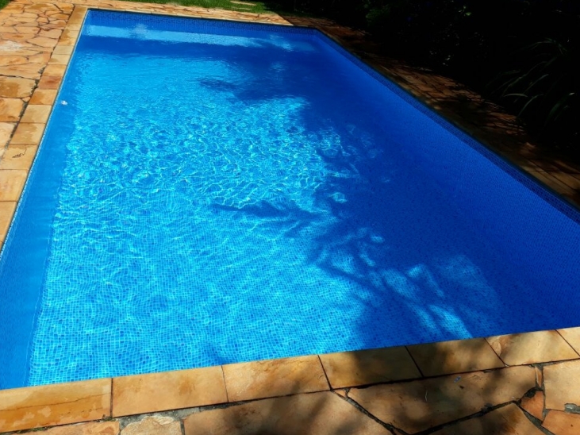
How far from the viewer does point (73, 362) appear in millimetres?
2510

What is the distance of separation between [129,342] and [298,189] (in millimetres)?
2157

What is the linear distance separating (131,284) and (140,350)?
55 cm

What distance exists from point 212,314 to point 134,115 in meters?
3.18

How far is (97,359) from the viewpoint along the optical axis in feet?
8.34

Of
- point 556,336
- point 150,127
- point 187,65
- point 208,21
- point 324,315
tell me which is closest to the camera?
point 556,336

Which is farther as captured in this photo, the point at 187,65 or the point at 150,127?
the point at 187,65

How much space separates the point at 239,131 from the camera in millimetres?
5189

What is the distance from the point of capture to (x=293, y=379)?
2047 millimetres

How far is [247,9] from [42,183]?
7.08 meters

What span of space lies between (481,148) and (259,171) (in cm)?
222

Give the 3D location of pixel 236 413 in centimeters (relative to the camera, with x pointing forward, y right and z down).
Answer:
(186, -22, 78)

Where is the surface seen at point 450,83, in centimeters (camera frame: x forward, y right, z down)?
(647, 224, -187)

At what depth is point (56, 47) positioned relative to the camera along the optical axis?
5.81 meters

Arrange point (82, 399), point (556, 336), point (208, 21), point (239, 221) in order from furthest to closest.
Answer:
point (208, 21)
point (239, 221)
point (556, 336)
point (82, 399)

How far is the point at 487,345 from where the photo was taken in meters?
2.35

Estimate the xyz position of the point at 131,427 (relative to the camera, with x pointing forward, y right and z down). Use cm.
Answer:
(176, -60, 79)

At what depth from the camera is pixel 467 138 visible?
4.83 m

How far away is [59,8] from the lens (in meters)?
7.58

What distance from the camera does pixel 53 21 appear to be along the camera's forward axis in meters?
6.86

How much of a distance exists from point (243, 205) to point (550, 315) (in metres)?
2.44

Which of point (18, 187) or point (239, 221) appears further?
point (239, 221)

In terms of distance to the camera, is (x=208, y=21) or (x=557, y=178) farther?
(x=208, y=21)
